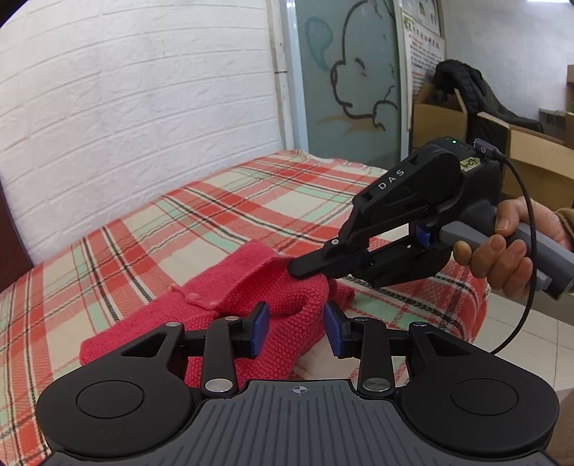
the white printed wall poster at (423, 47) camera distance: 1.281 m
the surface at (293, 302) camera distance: 0.183 m
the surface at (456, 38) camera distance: 1.416 m
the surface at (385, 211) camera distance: 0.173 m
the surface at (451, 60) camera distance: 1.214 m
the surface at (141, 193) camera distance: 0.547 m
